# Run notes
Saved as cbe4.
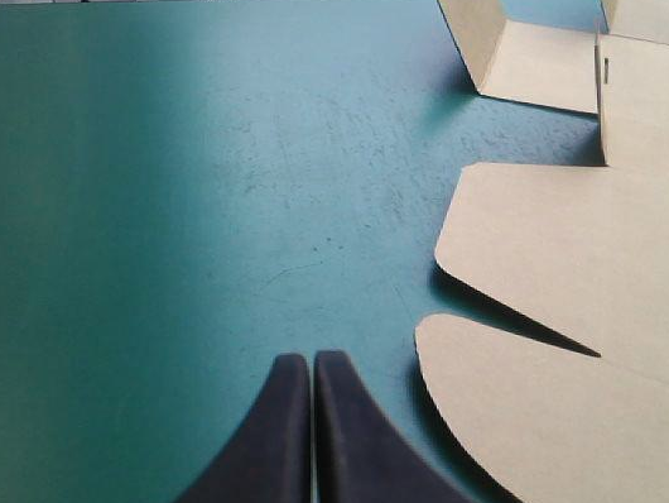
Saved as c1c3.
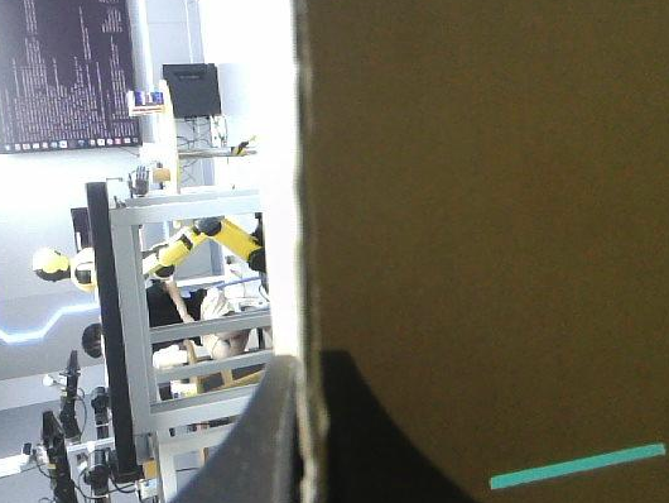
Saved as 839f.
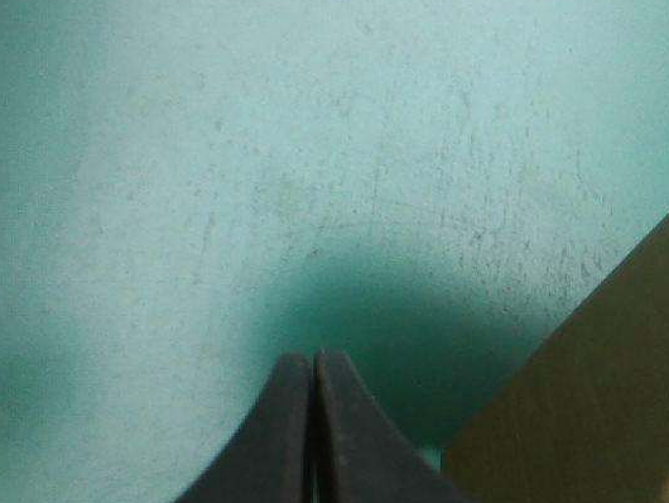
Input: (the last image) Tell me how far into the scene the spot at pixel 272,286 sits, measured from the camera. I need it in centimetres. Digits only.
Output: 30.2
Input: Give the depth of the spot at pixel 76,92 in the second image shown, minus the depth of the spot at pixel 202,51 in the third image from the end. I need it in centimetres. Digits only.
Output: 311.5
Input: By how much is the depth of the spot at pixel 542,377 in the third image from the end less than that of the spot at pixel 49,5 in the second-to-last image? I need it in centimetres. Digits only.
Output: 325.9
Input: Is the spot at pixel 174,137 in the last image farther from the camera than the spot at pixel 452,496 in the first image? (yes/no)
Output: yes
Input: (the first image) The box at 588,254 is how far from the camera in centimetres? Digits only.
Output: 41.3
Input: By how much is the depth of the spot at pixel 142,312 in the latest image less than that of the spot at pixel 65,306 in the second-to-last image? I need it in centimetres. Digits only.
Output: 364.9
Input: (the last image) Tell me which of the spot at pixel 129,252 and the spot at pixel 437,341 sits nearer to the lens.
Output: spot at pixel 129,252
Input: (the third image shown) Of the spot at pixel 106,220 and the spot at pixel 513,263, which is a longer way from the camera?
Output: spot at pixel 513,263
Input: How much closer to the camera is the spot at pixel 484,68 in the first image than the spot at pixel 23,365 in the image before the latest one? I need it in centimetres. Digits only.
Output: 331.1
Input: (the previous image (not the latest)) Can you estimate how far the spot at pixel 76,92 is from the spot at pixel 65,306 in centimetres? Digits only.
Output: 133.6
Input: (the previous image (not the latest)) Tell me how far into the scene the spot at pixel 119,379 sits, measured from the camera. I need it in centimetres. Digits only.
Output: 118.1
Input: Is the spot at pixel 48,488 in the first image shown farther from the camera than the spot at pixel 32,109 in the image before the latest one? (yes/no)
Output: no
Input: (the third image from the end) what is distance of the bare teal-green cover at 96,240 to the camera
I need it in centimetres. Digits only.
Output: 40.2
